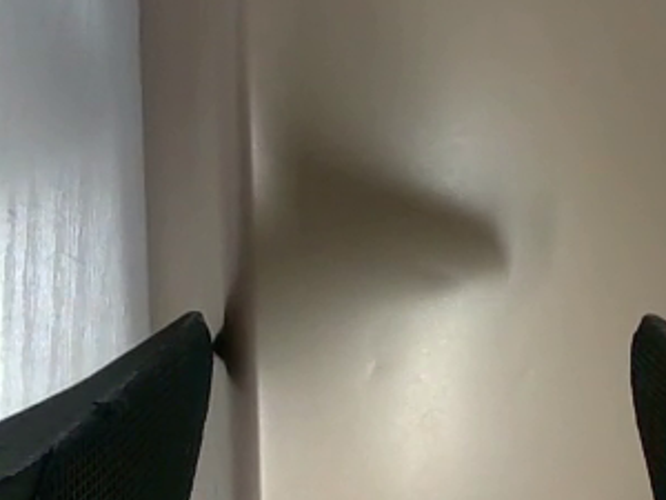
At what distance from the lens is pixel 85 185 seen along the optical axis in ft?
0.639

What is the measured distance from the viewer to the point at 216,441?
0.169 metres

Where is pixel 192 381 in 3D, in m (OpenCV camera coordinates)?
(-0.021, 0.020, 0.139)

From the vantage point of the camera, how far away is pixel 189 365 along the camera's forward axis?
0.450 ft

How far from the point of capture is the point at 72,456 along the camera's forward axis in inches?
3.74

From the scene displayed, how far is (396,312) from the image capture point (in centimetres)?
15.9

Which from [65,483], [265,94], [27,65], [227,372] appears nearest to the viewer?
[65,483]

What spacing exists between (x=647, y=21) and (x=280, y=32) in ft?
0.241

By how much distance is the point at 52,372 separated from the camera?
20.8 centimetres

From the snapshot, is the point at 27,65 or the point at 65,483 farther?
the point at 27,65

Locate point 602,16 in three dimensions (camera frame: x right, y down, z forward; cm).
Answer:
(4.9, -4.3, 15.4)

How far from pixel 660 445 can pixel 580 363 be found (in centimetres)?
6.0

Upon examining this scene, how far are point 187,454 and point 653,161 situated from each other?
0.106m

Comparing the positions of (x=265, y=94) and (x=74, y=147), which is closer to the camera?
(x=265, y=94)

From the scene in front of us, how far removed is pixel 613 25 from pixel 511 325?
0.200 feet

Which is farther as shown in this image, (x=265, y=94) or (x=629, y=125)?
(x=629, y=125)

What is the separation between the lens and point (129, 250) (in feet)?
0.672

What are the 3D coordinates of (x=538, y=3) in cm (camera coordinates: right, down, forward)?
(3.6, -4.3, 14.7)

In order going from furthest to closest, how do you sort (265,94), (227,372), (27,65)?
(27,65), (227,372), (265,94)

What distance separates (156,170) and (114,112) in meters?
0.016

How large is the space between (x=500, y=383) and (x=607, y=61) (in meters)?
0.067

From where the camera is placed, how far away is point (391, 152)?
0.146m

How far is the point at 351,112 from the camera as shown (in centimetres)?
14.0
